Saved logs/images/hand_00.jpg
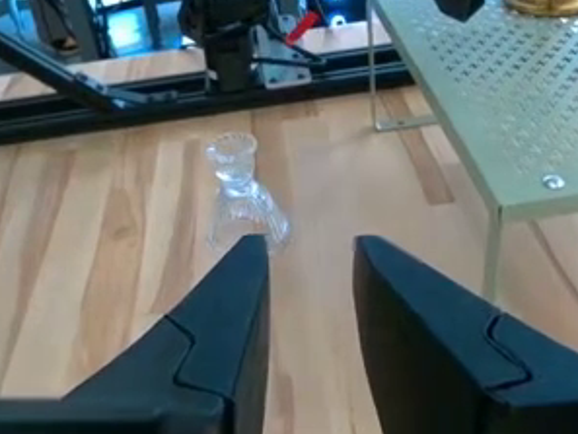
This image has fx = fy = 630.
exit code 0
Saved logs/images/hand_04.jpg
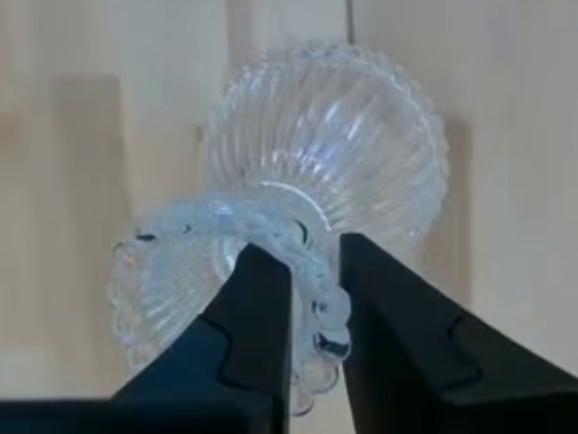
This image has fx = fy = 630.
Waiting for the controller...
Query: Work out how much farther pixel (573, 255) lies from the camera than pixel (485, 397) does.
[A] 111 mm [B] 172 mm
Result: B
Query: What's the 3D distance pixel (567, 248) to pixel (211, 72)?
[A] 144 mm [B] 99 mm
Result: A
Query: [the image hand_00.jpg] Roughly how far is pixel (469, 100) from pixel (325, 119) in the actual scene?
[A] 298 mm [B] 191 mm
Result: A
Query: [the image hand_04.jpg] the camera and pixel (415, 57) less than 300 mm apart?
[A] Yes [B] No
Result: A
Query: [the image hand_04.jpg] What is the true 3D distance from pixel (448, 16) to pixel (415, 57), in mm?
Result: 18 mm
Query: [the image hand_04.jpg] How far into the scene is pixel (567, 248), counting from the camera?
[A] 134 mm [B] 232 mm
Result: B
